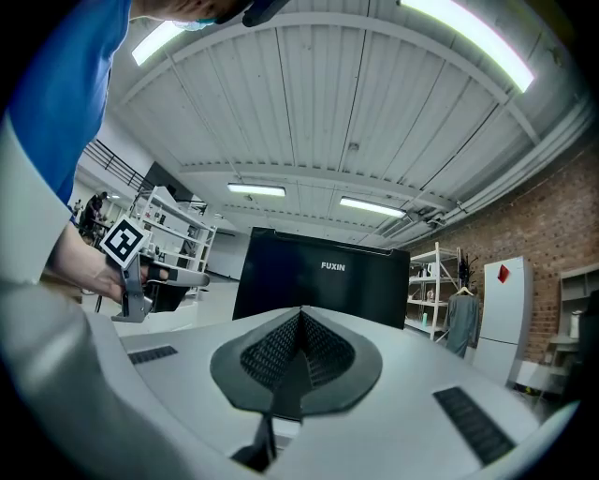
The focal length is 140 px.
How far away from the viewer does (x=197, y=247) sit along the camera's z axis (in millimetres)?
3353

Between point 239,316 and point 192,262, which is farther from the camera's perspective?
point 192,262

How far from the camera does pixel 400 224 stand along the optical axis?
2.91m

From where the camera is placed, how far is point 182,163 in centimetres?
242.1

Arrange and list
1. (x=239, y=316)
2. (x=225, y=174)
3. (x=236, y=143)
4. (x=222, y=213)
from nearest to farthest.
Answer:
(x=239, y=316)
(x=236, y=143)
(x=225, y=174)
(x=222, y=213)

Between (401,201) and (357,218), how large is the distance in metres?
1.27

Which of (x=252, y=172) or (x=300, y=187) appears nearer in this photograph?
(x=252, y=172)

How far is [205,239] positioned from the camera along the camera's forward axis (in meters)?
3.58

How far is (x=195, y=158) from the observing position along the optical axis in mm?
2272

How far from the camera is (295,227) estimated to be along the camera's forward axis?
4817mm

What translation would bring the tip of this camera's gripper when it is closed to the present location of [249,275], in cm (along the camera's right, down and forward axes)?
(-11.9, 3.4, 21.5)

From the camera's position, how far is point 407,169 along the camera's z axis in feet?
5.55

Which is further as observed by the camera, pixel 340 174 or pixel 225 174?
pixel 225 174

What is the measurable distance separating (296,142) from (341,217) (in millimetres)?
2319

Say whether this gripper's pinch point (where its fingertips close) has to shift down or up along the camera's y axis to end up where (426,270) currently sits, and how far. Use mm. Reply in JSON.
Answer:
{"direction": "down", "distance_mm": 521}

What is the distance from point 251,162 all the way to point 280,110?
1170 millimetres

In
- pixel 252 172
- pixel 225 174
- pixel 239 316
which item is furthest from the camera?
pixel 225 174

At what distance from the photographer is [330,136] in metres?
1.57

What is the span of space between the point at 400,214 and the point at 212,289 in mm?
5192

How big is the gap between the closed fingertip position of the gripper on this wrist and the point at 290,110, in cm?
195.4

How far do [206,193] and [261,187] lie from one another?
2460 mm

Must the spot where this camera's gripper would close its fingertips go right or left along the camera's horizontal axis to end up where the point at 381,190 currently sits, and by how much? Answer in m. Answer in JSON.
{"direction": "right", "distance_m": 1.300}

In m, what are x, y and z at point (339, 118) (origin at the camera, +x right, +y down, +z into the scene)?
(0.425, -1.373, 1.304)

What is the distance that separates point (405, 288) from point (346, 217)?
353.2 centimetres

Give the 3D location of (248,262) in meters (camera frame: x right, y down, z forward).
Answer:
(-0.131, 0.057, 0.331)

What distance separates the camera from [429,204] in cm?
197.7

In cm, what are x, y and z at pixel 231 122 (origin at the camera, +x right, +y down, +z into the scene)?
(-97.0, -160.3, 150.3)
